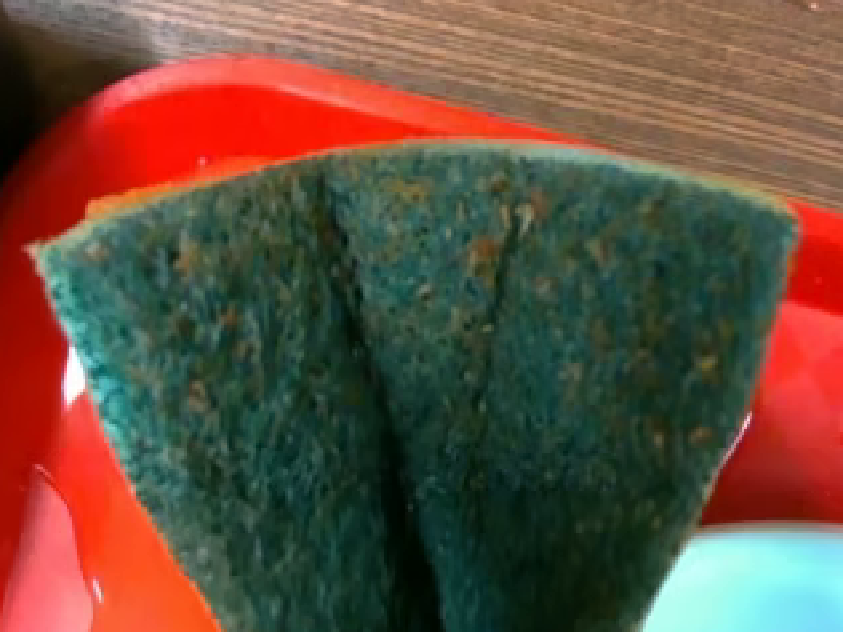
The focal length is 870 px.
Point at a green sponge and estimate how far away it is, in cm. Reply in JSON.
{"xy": [420, 337], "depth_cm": 7.5}
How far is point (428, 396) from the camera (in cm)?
7.6
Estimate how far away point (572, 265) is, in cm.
7.0
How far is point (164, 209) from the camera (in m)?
0.065
